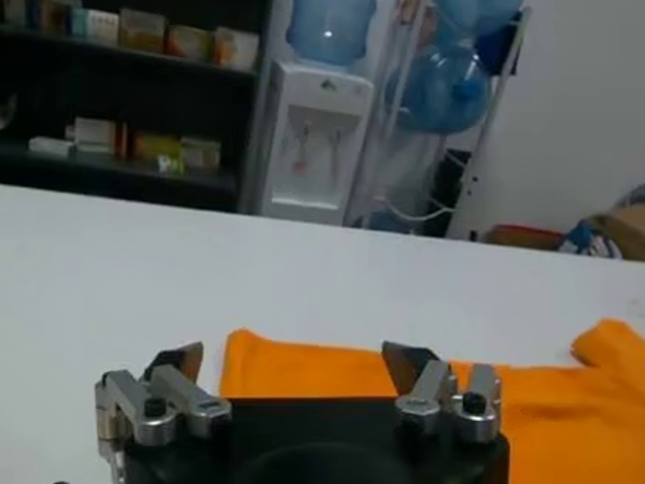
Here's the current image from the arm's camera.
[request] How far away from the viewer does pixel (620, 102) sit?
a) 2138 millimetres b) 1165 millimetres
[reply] a) 2138 millimetres
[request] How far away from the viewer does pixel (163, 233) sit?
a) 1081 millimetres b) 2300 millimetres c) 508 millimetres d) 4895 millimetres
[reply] c) 508 millimetres
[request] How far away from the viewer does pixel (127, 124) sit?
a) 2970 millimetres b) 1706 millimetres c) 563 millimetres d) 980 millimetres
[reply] b) 1706 millimetres
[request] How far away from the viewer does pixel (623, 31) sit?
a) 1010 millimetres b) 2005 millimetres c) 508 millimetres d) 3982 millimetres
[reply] b) 2005 millimetres
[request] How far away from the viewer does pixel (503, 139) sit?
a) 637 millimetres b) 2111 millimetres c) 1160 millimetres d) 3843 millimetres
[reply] b) 2111 millimetres
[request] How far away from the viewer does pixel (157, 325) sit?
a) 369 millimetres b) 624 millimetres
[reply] a) 369 millimetres
